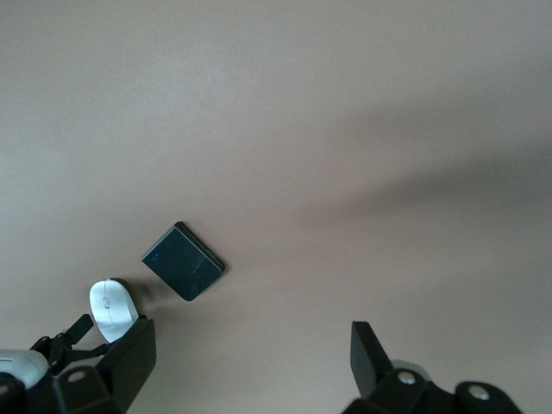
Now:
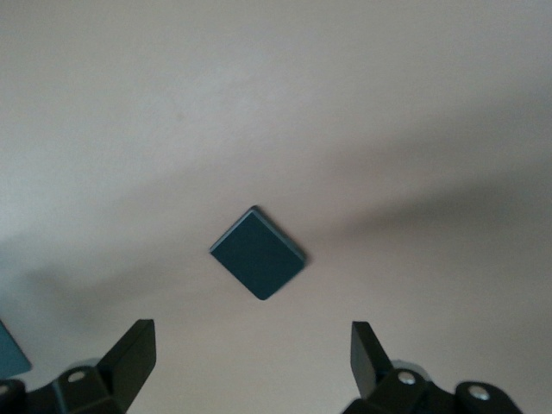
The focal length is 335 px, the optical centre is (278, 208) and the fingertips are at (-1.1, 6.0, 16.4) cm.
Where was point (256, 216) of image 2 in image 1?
[179, 231]
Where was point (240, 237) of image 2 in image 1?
[166, 249]
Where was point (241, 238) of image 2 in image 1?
[167, 249]
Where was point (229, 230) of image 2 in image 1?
[157, 242]
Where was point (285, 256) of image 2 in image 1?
[205, 265]
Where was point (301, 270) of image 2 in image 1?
[221, 276]
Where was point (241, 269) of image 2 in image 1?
[168, 275]
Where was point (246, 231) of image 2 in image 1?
[171, 244]
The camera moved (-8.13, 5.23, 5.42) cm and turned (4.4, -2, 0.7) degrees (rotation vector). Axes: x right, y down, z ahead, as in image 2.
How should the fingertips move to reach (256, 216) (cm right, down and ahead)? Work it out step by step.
Same point in image 1: (179, 231)
Lens distortion: small
Corrected for the turn = (179, 231) rotated by (-4.4, 2, -0.7) degrees = (191, 258)
Shift in x = 191 - 256 = -65 px
Pixels from centre = 191 - 278 = -87 px
Depth = (focal length * move right - pixels from centre * move ahead) / shift = (335 * (-8.13) - (-87) * 5.42) / (-65) = (-2723.55 - (-471.54)) / (-65) = -2252.01 / (-65) = 34.6 cm
Right of the camera = (x - centre x) * depth / focal length = (256 - 278) * 34.6 / 335 = -2.3 cm
Down from the camera = (y - centre y) * depth / focal length = (216 - 208) * 34.6 / 335 = 0.8 cm
Offset = (right, down, depth) - fingertips = (-2.3, 0.8, 34.6) - (-1.1, 6.0, 16.4) = (-1.2, -5.2, 18.2) cm
Is that point where the fingertips would close? no
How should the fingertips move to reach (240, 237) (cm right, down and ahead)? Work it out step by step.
Same point in image 1: (166, 249)
Lens distortion: small
Corrected for the turn = (166, 249) rotated by (-4.4, 2, -0.7) degrees = (178, 276)
Shift in x = 178 - 240 = -62 px
Pixels from centre = 178 - 278 = -100 px
Depth = (focal length * move right - pixels from centre * move ahead) / shift = (335 * (-8.13) - (-100) * 5.42) / (-62) = (-2723.55 - (-542)) / (-62) = -2181.55 / (-62) = 35.2 cm
Right of the camera = (x - centre x) * depth / focal length = (240 - 278) * 35.2 / 335 = -4.0 cm
Down from the camera = (y - centre y) * depth / focal length = (237 - 208) * 35.2 / 335 = 3.0 cm
Offset = (right, down, depth) - fingertips = (-4.0, 3.0, 35.2) - (-1.1, 6.0, 16.4) = (-2.9, -3.0, 18.8) cm
Is that point where the fingertips would close? no
